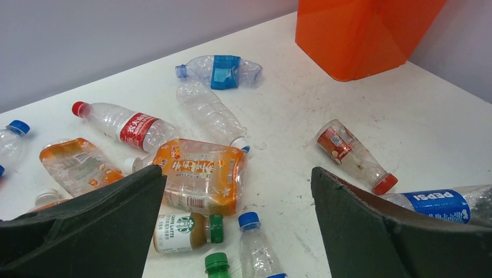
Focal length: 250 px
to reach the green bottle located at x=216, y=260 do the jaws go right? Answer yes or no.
no
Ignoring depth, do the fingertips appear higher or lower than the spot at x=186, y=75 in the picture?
lower
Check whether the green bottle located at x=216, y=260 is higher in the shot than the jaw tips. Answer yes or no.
no
